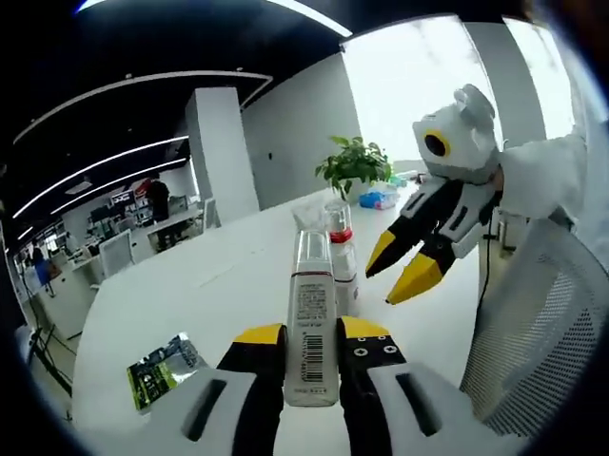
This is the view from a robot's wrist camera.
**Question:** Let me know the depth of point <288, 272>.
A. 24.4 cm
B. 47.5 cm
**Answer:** B. 47.5 cm

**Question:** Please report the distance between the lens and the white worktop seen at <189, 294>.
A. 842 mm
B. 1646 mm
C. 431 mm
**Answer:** C. 431 mm

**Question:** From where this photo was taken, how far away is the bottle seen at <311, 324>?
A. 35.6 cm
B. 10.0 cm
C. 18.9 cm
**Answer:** B. 10.0 cm

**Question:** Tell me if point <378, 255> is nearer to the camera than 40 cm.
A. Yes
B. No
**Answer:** A. Yes

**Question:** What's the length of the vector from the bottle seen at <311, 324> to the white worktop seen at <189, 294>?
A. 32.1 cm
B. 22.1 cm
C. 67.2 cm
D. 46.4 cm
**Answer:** D. 46.4 cm

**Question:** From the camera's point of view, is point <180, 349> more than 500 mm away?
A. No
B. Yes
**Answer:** A. No

